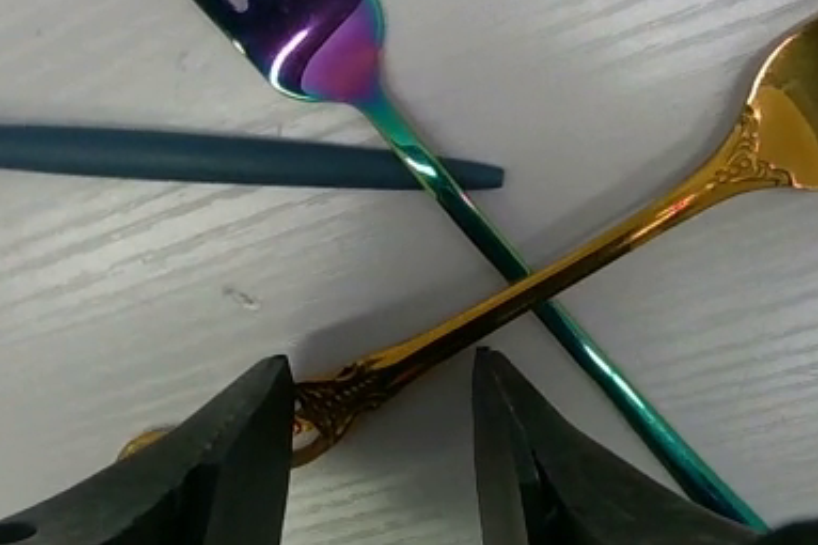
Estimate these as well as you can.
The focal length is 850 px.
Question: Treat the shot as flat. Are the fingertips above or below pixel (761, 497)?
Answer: Above

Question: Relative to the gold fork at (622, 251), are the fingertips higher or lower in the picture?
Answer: Lower

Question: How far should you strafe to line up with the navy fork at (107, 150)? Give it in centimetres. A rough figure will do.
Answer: Left by 5 cm

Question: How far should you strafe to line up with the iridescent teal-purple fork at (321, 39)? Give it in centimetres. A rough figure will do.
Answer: Left by 1 cm

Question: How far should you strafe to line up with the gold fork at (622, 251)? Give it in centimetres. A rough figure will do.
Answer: Right by 4 cm

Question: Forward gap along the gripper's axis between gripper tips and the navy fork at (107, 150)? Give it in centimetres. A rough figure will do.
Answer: 3 cm

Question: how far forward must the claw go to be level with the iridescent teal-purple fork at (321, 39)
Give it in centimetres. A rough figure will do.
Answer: 4 cm

